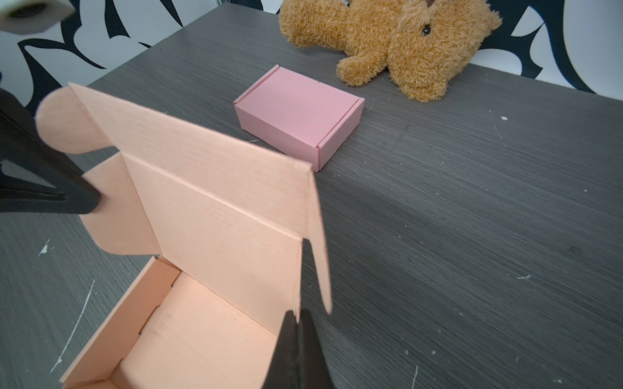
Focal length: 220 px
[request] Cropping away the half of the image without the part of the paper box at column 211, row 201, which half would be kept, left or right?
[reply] left
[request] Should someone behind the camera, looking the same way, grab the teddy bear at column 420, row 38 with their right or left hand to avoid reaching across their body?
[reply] right
